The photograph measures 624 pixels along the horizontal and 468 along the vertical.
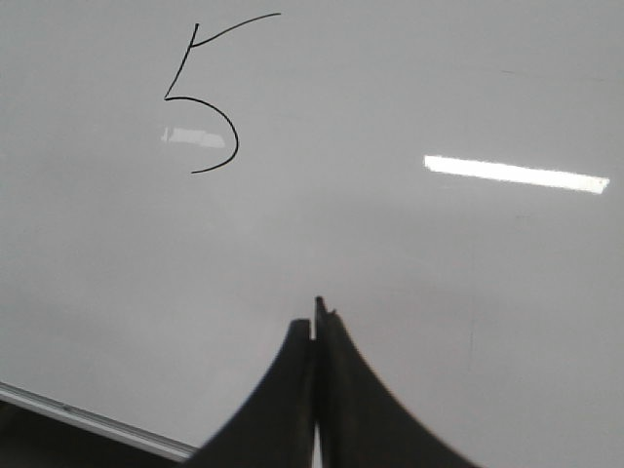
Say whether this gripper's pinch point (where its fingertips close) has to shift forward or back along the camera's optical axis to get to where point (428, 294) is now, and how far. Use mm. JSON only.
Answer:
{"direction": "forward", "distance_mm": 249}

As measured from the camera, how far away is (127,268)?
1.462ft

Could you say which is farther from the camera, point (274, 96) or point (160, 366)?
point (160, 366)

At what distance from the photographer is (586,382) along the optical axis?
337 mm

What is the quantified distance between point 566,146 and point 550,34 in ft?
0.255

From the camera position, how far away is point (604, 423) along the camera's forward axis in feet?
1.099

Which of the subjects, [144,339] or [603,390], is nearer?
[603,390]

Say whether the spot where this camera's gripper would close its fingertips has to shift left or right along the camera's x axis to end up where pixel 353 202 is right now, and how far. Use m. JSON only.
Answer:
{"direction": "right", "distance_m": 0.032}

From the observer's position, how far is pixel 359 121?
37.4 centimetres

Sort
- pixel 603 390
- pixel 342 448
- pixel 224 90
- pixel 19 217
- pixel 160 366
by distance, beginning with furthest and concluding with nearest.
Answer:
pixel 19 217
pixel 160 366
pixel 224 90
pixel 603 390
pixel 342 448

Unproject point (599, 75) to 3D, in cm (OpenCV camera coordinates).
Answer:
(19.5, -9.9, 32.5)

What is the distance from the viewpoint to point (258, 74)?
39.6 centimetres

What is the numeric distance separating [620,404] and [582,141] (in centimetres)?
18.2

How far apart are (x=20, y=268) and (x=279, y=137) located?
30.0cm

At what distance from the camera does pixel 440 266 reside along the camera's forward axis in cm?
36.2

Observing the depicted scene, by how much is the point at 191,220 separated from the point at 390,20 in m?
0.230

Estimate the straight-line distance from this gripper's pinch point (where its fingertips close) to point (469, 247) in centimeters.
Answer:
26.5

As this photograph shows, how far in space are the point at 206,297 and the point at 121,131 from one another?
6.67 inches

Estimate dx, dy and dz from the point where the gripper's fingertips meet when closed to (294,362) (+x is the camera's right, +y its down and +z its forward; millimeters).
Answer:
(-6, -6, -26)

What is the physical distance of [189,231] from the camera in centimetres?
42.4

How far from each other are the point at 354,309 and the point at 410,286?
0.049 metres

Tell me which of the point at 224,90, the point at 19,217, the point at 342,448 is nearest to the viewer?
the point at 342,448

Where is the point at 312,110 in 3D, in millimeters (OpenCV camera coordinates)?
(3, -90, 384)

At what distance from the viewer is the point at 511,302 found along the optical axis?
0.348 metres

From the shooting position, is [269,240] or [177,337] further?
[177,337]

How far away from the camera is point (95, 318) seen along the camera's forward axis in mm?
460

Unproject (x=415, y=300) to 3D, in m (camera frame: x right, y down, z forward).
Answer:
(0.082, 0.060, 0.368)
